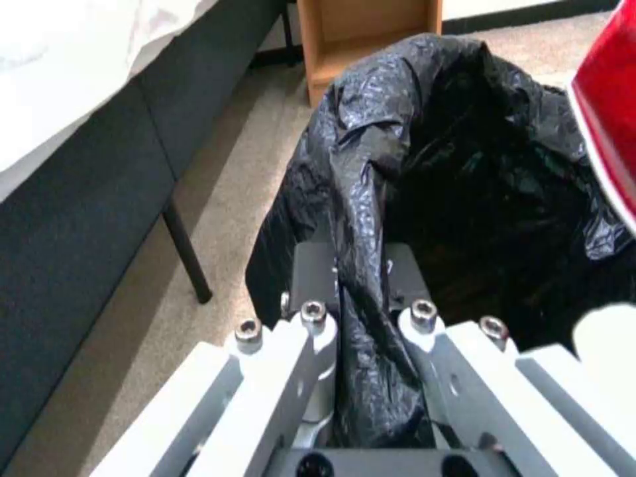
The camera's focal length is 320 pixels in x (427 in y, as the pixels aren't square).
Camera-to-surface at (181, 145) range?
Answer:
49.8 centimetres.
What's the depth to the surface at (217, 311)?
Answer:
Looks like 58.5 centimetres.
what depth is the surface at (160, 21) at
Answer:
It's roughly 37.6 centimetres from the lens.
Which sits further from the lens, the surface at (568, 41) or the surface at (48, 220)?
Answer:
The surface at (568, 41), I'd say.
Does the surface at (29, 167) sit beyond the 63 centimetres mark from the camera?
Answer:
no
